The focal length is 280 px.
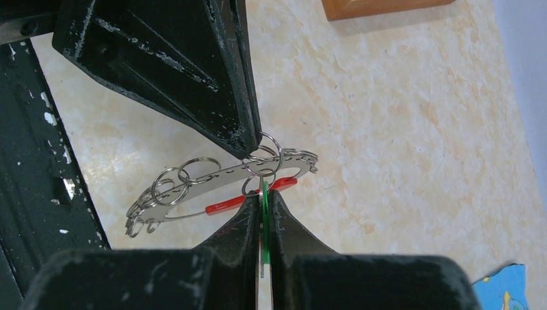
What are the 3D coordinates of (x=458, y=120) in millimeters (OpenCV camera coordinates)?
(307, -60, 457)

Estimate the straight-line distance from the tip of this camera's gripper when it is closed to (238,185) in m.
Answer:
0.154

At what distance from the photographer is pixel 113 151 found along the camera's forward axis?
25.2cm

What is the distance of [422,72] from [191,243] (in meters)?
0.408

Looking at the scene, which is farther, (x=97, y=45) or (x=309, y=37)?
(x=309, y=37)

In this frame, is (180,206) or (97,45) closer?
(97,45)

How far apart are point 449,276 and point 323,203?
31.4 centimetres

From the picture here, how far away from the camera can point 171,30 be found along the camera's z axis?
105mm

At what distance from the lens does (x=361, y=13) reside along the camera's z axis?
1.205 ft

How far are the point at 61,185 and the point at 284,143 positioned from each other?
0.709 feet

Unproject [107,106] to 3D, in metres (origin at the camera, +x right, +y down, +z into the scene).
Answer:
(-0.151, -0.046, 0.252)

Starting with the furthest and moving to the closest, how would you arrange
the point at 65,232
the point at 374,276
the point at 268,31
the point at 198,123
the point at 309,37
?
the point at 309,37, the point at 268,31, the point at 65,232, the point at 198,123, the point at 374,276

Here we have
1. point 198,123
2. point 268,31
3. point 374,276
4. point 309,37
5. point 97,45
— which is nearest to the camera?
point 374,276

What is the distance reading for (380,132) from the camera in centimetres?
38.5

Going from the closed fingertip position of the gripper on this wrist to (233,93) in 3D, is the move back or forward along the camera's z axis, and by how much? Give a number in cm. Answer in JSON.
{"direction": "back", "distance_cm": 3.3}

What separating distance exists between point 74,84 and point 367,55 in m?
0.344

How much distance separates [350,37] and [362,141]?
5.56 inches

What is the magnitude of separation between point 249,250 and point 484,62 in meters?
0.605

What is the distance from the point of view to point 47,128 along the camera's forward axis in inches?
9.13

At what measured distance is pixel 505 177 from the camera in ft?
1.651

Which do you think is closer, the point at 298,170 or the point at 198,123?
the point at 198,123

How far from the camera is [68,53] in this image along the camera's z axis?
102 millimetres

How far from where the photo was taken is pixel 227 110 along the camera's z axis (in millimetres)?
122

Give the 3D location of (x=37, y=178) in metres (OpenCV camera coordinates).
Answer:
(-0.194, 0.018, 0.227)

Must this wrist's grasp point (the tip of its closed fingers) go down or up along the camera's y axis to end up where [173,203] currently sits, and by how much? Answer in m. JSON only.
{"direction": "down", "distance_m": 0.024}

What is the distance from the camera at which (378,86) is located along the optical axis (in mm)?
388

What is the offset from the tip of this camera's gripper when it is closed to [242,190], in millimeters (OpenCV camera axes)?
(-28, 13, 134)
